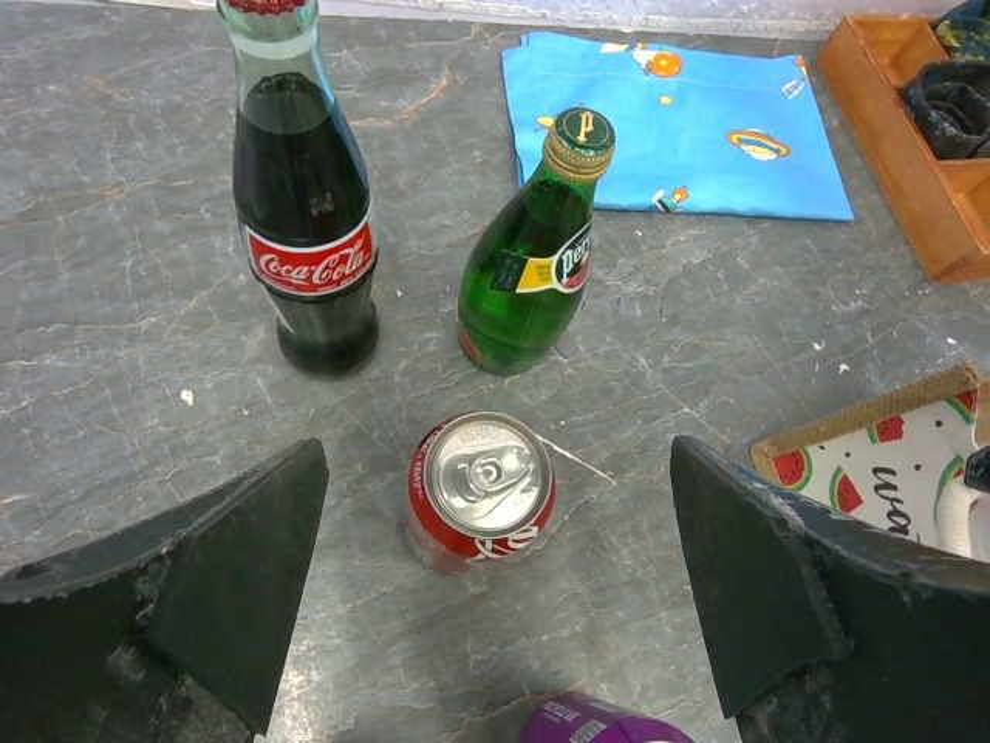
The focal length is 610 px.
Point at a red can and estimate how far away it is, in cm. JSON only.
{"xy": [481, 493], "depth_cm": 24.7}
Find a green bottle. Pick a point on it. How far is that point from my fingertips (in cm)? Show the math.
Where the fingertips would meet: at (494, 448), depth ~ 14.9 cm
Green bottle: at (532, 256), depth ~ 28.7 cm
Ahead = object depth - fingertip depth = 28.7 - 14.9 = 13.8 cm
Right of the fingertips ~ 1.6 cm
Down from the fingertips ~ -7.3 cm
Total distance = sqrt(ahead**2 + right**2 + down**2) = sqrt(13.8**2 + 1.6**2 + (-7.3)**2) = 15.7 cm
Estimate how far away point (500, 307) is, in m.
0.318
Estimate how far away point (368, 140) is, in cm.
44.9
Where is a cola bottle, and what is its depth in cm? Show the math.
Position in the image: (310, 232)
Edges: (234, 192), (366, 176)
Apparent span = sqrt((366 - 234)**2 + (192 - 176)**2) = 133 px
Actual span ~ 5.0 cm
Depth = focal length * actual span / apparent span = 610 * 5.0 / 133 = 22.9 cm
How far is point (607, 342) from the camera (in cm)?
41.9
